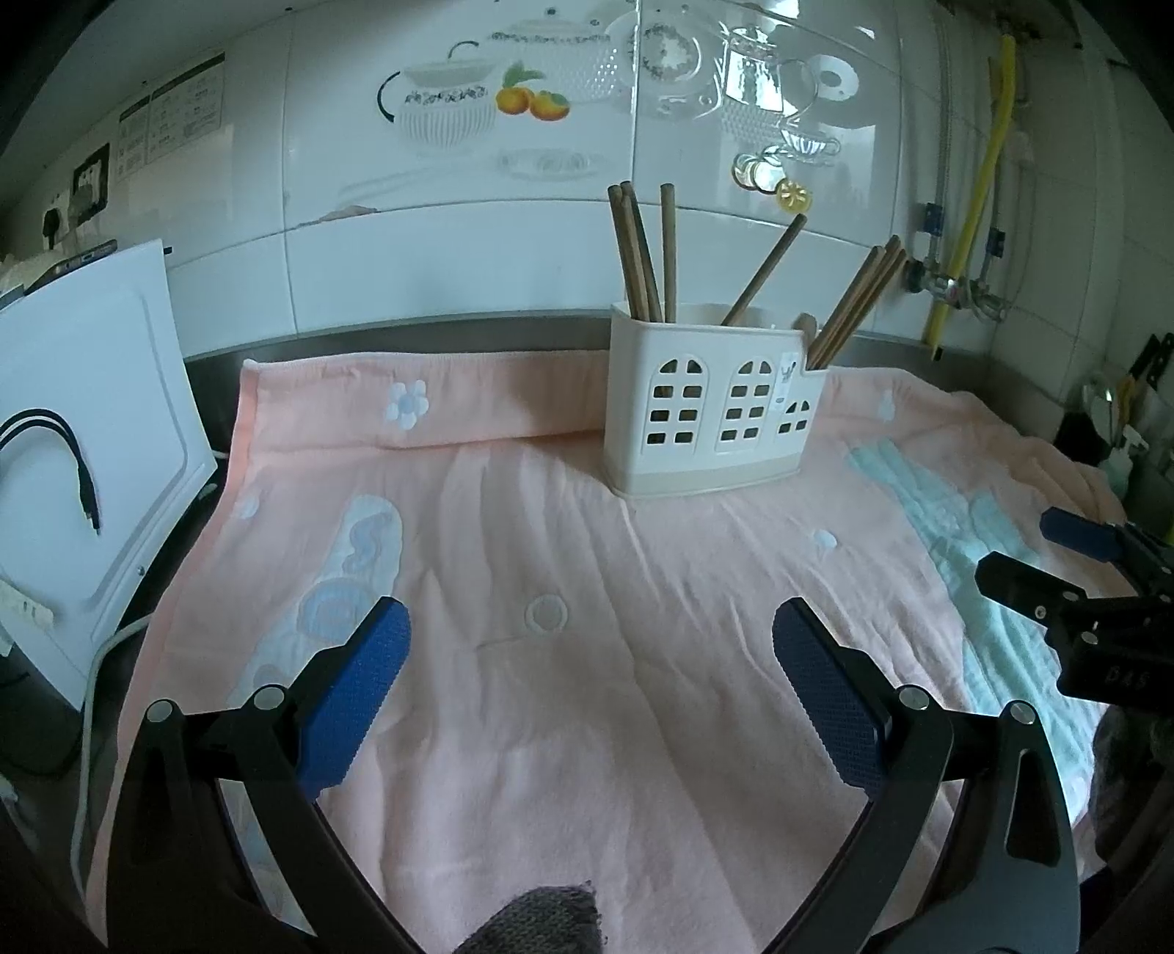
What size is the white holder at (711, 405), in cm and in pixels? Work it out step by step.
Actual size ≈ 15.7 cm
Opposite edges: (715, 304), (715, 489)
Size in pixels = 489 − 304 = 185 px
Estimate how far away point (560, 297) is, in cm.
40.7
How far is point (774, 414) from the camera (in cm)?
35.3
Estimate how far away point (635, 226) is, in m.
0.23
